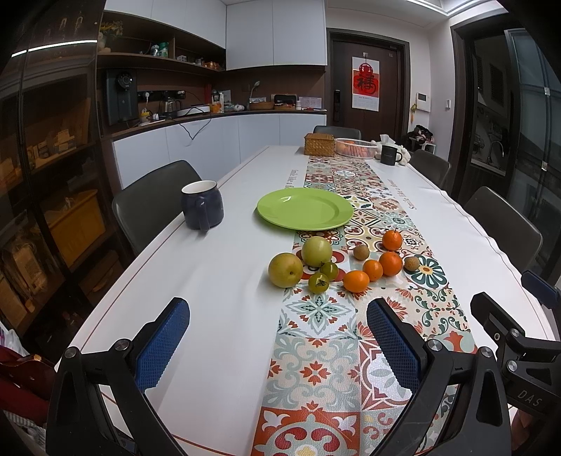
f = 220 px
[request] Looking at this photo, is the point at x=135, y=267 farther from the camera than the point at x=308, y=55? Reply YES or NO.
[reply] NO
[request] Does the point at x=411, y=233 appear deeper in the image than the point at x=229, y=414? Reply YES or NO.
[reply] YES
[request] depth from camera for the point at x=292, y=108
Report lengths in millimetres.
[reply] 1928 millimetres
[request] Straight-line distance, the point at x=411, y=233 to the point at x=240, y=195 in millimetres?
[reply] 461 millimetres
